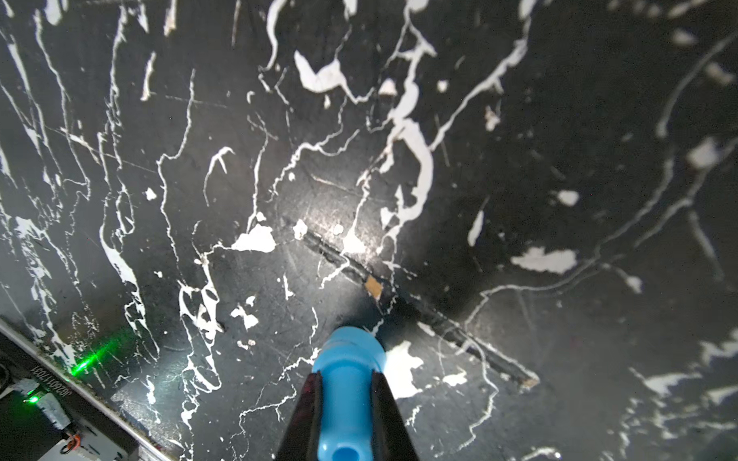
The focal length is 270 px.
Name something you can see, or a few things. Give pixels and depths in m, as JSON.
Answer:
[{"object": "black marble counter", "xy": [563, 113], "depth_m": 0.067}, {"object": "blue plastic stamp", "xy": [349, 351], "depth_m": 0.091}]

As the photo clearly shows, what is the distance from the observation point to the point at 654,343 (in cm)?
8.0

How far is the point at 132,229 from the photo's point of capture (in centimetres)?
12.7

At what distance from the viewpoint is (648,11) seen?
57 mm

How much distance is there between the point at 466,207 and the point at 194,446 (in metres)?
0.259

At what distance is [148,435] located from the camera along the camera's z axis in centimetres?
22.1

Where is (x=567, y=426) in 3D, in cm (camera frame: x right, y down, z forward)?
(6.8, 6.3, 9.7)

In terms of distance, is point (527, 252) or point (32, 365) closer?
point (527, 252)

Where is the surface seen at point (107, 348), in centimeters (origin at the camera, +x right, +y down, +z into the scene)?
(-18.9, 7.9, 18.3)

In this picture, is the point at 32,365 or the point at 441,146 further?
the point at 32,365

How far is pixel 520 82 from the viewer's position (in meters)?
0.067

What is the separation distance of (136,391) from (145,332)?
7.8cm

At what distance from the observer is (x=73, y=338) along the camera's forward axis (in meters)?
0.197

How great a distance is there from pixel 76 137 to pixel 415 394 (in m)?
0.183

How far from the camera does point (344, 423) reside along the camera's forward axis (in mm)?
73

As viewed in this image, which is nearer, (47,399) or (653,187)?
(653,187)

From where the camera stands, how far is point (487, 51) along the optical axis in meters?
0.066

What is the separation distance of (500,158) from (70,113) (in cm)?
17.2
